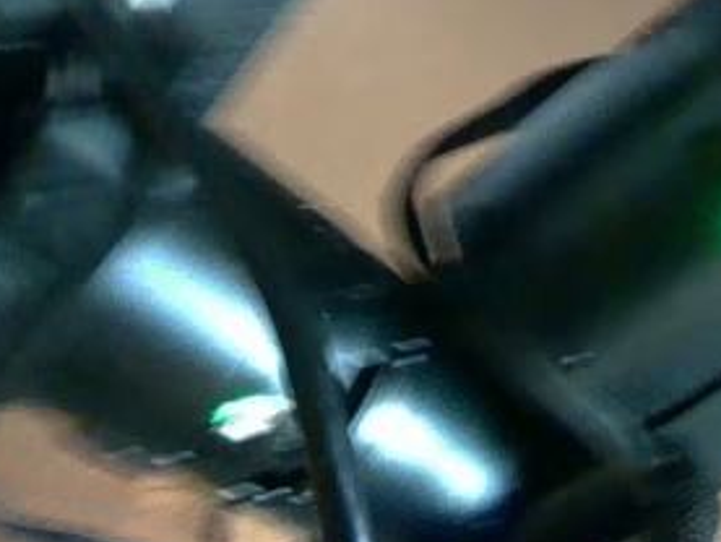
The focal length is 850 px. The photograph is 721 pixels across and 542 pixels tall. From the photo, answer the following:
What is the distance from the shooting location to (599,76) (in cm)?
14.1

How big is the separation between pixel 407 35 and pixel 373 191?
0.170 meters

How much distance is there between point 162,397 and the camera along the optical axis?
0.426 feet

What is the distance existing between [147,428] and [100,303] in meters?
0.024

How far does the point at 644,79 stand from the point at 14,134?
0.304 feet

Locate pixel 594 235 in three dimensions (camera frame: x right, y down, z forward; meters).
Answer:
(0.037, -0.005, 0.135)

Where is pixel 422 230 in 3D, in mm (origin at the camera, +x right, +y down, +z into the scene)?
(11, -7, 155)

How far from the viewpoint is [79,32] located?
12.0 cm

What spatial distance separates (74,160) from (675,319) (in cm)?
9.5

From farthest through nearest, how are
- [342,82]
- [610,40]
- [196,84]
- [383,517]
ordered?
[342,82], [610,40], [383,517], [196,84]

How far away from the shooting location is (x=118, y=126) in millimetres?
121

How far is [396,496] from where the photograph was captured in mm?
155

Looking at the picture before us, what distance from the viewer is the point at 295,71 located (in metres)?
0.953

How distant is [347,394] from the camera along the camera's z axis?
0.146 m

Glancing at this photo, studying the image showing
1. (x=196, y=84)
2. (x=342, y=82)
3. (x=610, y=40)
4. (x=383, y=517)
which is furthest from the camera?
(x=342, y=82)

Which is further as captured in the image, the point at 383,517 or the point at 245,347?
the point at 383,517

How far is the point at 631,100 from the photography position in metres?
0.134

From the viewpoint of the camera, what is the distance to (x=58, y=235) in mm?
115

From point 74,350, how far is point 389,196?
2.594 ft

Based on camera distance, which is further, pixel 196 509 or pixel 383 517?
pixel 196 509

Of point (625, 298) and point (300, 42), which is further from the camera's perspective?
point (300, 42)

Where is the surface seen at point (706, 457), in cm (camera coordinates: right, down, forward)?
(6.3, 3.4, 15.2)
